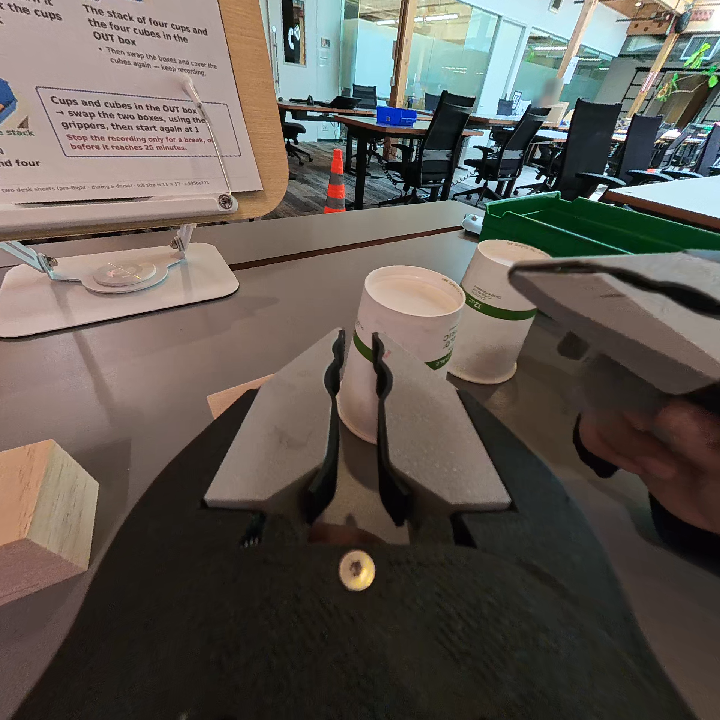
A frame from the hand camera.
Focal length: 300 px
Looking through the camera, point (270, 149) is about 29.5 cm away.
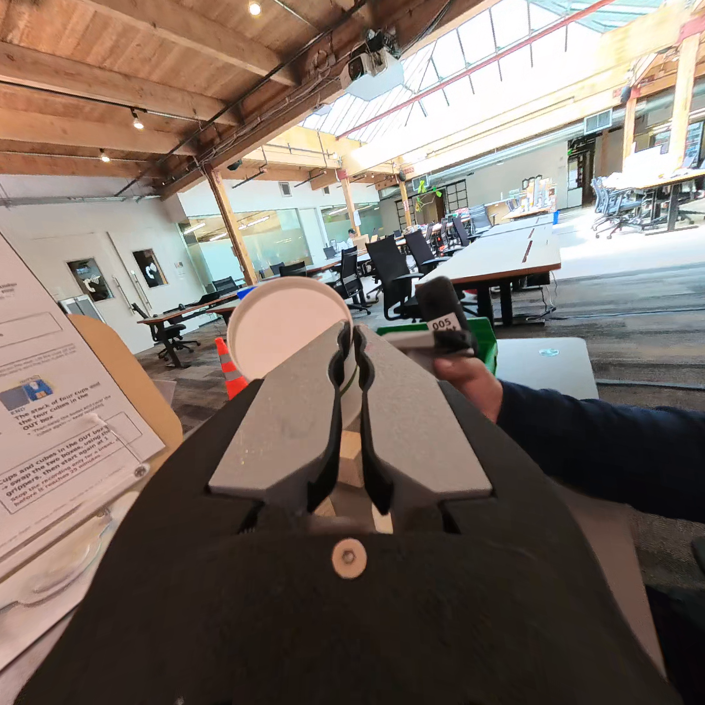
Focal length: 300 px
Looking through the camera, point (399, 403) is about 8.7 cm away.
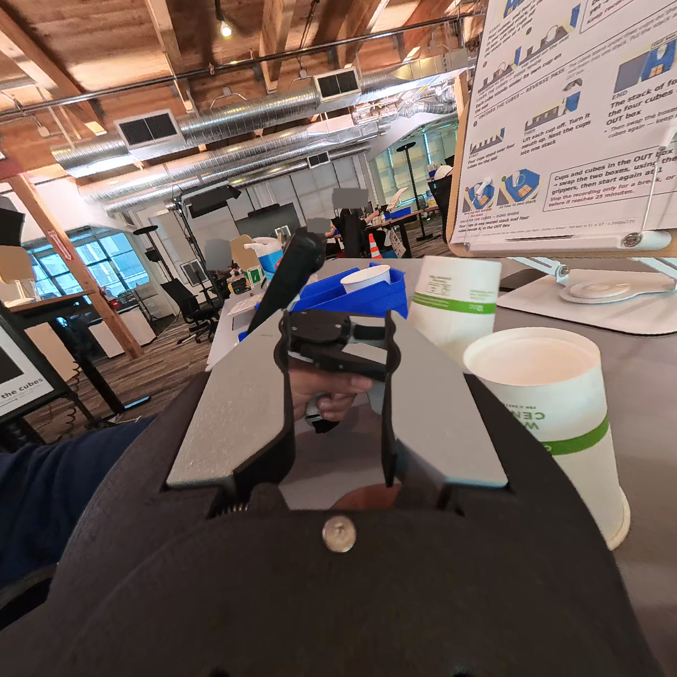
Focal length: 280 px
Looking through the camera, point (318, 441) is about 31.3 cm away.
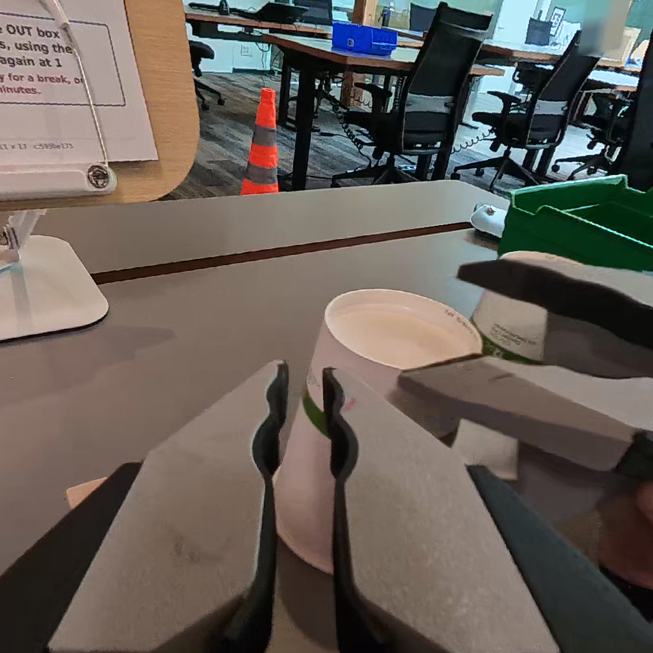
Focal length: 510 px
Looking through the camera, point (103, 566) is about 6.9 cm away.
